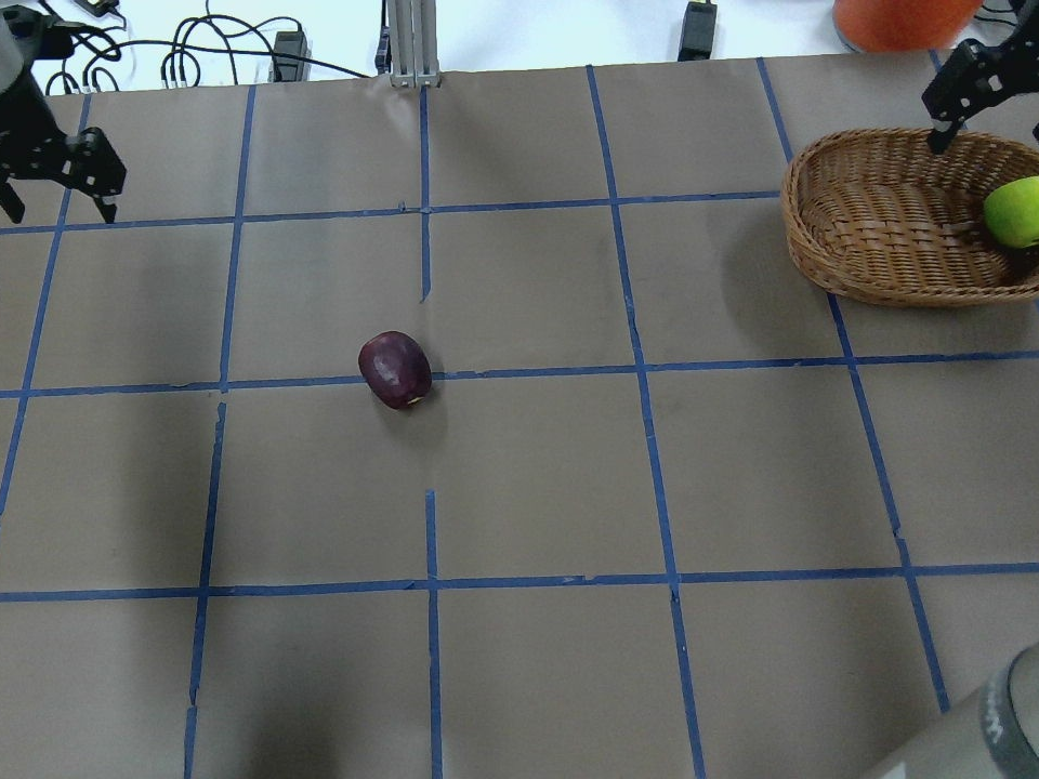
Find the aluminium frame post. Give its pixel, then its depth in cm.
(411, 24), 97.3 cm
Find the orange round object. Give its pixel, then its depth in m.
(875, 26), 1.102 m
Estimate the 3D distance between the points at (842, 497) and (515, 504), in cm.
34.5
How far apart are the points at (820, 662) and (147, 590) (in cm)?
68.3
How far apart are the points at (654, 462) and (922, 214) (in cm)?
46.5
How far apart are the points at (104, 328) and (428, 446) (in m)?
0.434
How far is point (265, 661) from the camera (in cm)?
76.6
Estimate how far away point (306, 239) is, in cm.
97.6
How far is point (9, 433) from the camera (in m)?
0.885
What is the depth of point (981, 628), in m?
0.743
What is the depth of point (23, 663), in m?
0.774
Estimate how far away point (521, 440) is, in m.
0.842
